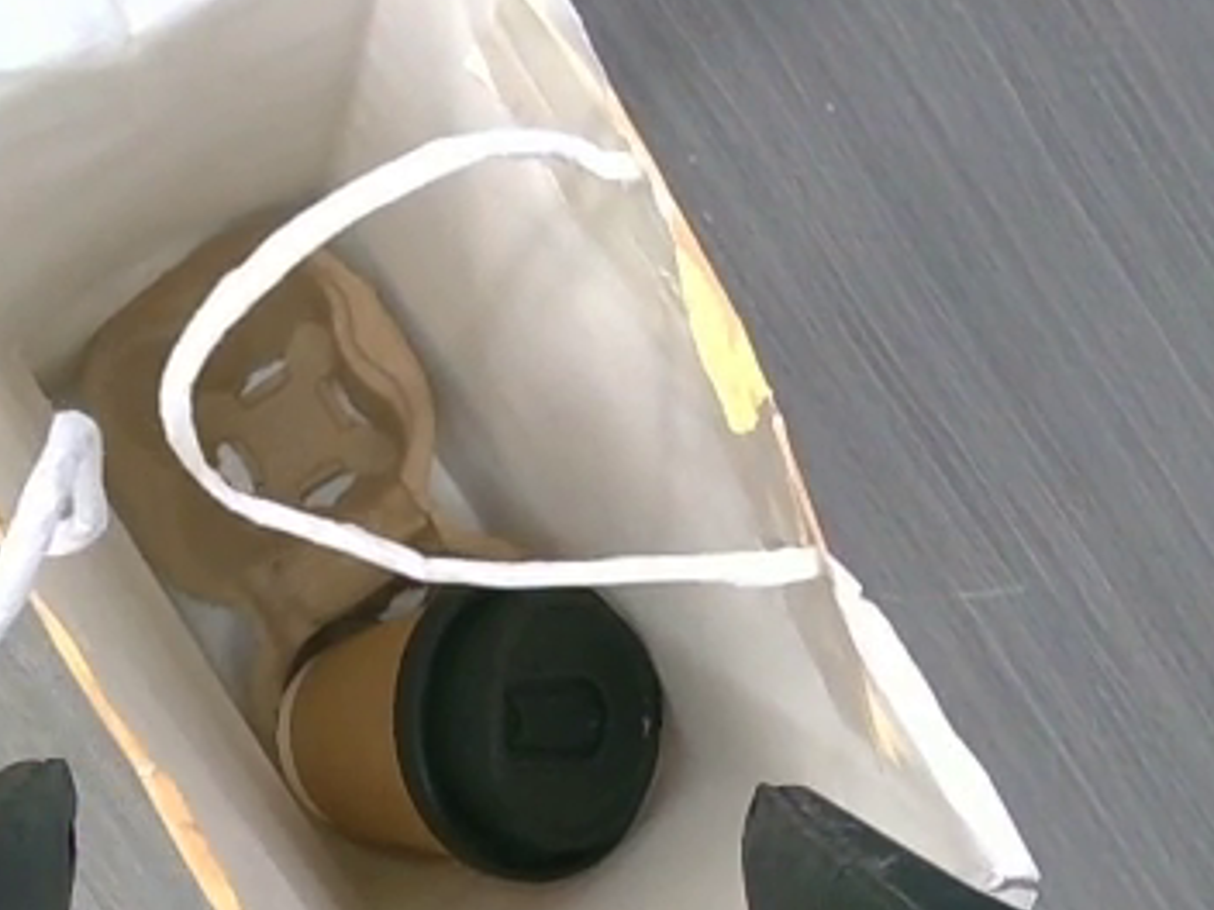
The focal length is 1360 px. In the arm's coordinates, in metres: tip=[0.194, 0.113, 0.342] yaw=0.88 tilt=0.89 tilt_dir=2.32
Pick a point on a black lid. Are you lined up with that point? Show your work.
Black lid: pixel (529, 701)
Where the gripper would land if lowered vertically: (282, 704)
Error right in the image ≈ 0.061 m
Error up in the image ≈ 0.004 m
Image right, in the arm's axes = (cos(yaw), sin(yaw)) = (cos(0.88), sin(0.88)) = (0.637, 0.771)
Image up, in the arm's axes = (-sin(yaw), cos(yaw)) = (-0.771, 0.637)
Move = error right × image right + error up × image up = 0.061 × (0.637, 0.771) + 0.004 × (-0.771, 0.637) = (0.036, 0.050) m
Goal = tip + move = (0.194, 0.113) + (0.036, 0.050) = (0.230, 0.163) m
Length of the move = √(0.036² + 0.050²) = 0.062 m
Lined up (within 0.02 m)? 0.062 ≥ 0.02, so no
